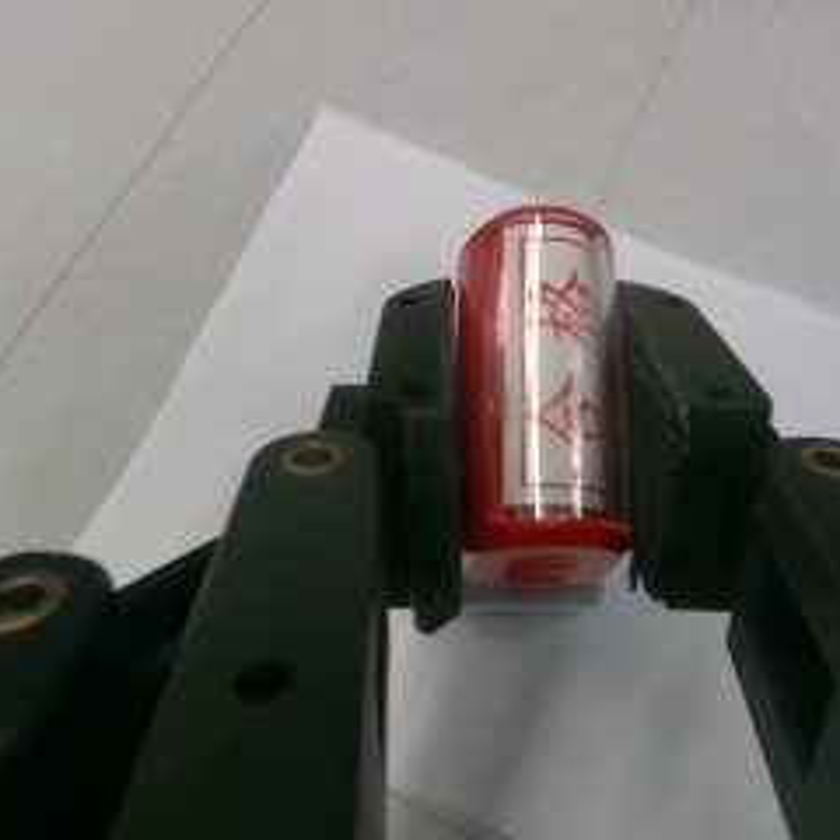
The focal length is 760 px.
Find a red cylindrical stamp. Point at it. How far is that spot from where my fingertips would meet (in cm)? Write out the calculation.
Where the fingertips would meet: at (513, 387), depth ≈ 10.8 cm
Red cylindrical stamp: at (537, 320), depth ≈ 10.1 cm
Forward = object depth − fingertip depth = 10.1 − 10.8 = -0.7 cm
Right of the fingertips ≈ 0.3 cm
Down from the fingertips ≈ -0.9 cm
Straight-line distance = √(forward² + right² + down²) = √((-0.7)² + 0.3² + (-0.9)²) = 1.2 cm
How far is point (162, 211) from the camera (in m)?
0.15
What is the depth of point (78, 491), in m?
0.14
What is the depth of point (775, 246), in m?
0.15
